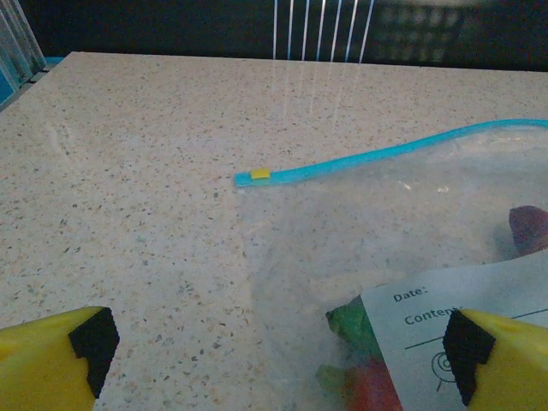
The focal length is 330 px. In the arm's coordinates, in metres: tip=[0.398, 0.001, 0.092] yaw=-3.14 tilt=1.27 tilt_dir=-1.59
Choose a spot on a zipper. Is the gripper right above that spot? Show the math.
Zipper: at (385, 154)
Going straight down, the gripper lands at: (269, 409)
Gap right in the image ≈ 0.093 m
Gap up in the image ≈ 0.192 m
Image right, in the arm's axes = (cos(yaw), sin(yaw)) = (cos(-3.14), sin(-3.14)) = (-1.000, -0.002)
Image up, in the arm's axes = (-sin(yaw), cos(yaw)) = (0.002, -1.000)
Move = gap right · image right + gap up · image up = 0.093 · (-1.000, -0.002) + 0.192 · (0.002, -1.000) = (-0.093, -0.192) m
New position = tip + move = (0.398, 0.001) + (-0.093, -0.192) = (0.305, -0.191) m
Distance to move = √((-0.093)² + (-0.192)²) = 0.213 m
Lined up (within 0.02 m)? 0.213 ≥ 0.02, so no
